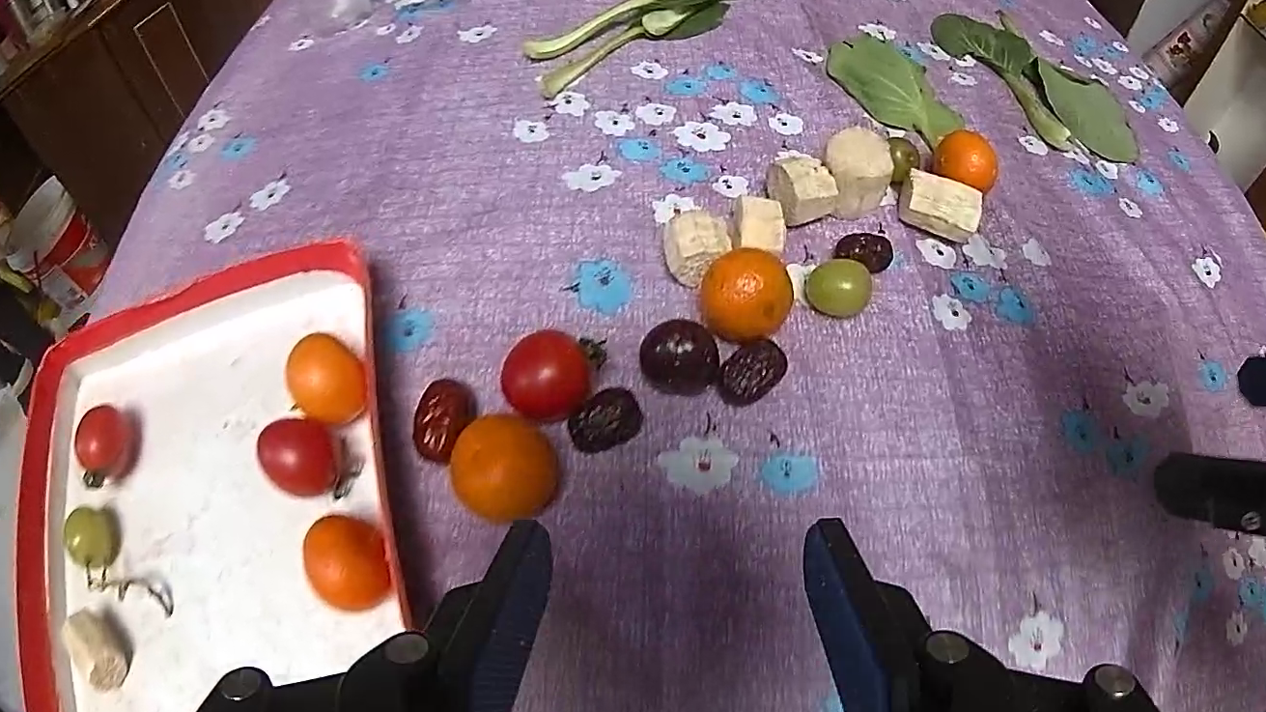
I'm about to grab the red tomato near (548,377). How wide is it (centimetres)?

3

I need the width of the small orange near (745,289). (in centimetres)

3

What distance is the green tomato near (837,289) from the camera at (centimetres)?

23

